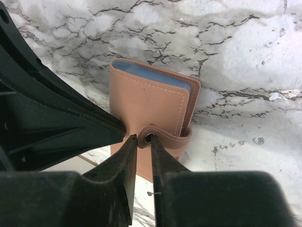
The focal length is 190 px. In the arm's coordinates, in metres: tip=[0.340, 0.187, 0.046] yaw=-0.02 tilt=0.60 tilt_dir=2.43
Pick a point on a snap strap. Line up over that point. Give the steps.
Snap strap: at (169, 137)
Going straight down, the gripper lands at: (146, 138)
Offset right in the picture ≈ 0.019 m
Offset up in the picture ≈ 0.004 m
Picture right, in the arm's axes = (cos(yaw), sin(yaw)) = (cos(-0.02), sin(-0.02)) = (1.000, -0.020)
Picture up, in the arm's axes = (-sin(yaw), cos(yaw)) = (0.020, 1.000)
Move = offset right * picture right + offset up * picture up = 0.019 * (1.000, -0.020) + 0.004 * (0.020, 1.000) = (0.019, 0.004) m
New position = tip + move = (0.340, 0.187) + (0.019, 0.004) = (0.359, 0.191) m
Length of the move = sqrt(0.019^2 + 0.004^2) = 0.019 m
Lined up already (within 0.02 m)? 0.019 < 0.02, so yes
